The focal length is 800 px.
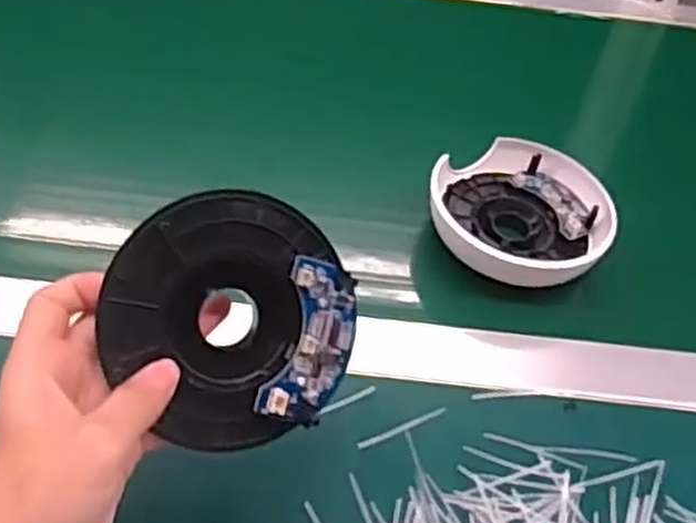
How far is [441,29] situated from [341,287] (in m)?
0.79

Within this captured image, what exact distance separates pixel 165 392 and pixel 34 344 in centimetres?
5.2

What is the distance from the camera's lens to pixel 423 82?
42.17 inches

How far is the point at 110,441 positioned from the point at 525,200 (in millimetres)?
355

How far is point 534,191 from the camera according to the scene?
554 millimetres

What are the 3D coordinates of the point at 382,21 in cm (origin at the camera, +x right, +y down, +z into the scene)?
(4.7, -32.5, 105.4)

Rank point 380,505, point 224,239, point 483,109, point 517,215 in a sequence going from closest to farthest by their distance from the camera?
point 224,239, point 380,505, point 517,215, point 483,109

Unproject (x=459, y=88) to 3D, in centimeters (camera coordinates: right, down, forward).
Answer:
(14.9, -23.4, 105.8)

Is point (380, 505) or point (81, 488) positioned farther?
point (380, 505)

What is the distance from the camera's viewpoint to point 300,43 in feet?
3.50

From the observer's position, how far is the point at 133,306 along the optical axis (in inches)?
12.56

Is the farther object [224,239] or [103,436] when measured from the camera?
[224,239]

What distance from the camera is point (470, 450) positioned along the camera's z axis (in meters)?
0.43

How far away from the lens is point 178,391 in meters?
0.32

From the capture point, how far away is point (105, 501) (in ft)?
0.93

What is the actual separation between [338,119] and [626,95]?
0.38 meters

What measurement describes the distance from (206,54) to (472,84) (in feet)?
1.18

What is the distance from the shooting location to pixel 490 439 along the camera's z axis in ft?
1.45

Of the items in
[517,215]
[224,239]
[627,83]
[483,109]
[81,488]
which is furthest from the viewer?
[483,109]

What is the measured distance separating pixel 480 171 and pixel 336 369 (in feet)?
0.90

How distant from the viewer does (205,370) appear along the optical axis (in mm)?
330

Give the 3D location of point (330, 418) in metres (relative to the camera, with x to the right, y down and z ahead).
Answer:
(-0.010, 0.080, 0.433)

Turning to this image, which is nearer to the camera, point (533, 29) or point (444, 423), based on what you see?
point (444, 423)
